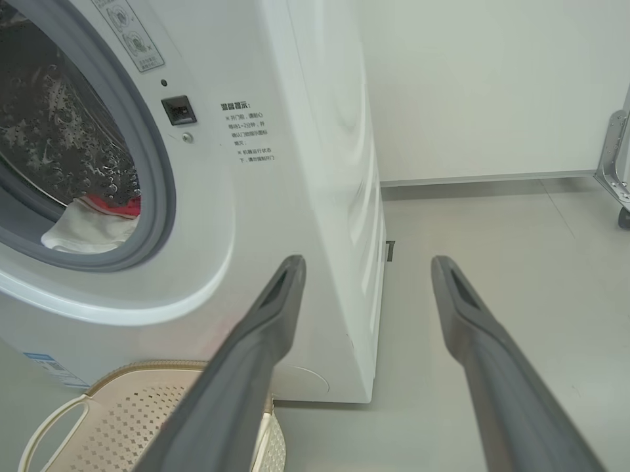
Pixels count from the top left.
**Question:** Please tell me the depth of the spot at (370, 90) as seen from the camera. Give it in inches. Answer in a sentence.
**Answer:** The spot at (370, 90) appears at a camera distance of 31.3 in.

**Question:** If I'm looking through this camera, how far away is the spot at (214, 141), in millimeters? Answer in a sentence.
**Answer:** The range from the camera to the spot at (214, 141) is 265 mm.

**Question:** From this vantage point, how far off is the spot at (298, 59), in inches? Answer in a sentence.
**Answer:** The range from the camera to the spot at (298, 59) is 10.2 in.

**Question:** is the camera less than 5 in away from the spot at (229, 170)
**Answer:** no

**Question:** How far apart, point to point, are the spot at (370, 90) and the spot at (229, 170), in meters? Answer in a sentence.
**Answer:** The spot at (370, 90) and the spot at (229, 170) are 0.637 m apart.

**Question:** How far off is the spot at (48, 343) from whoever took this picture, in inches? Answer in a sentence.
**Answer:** Relative to the camera, the spot at (48, 343) sits at a depth of 20.2 in.

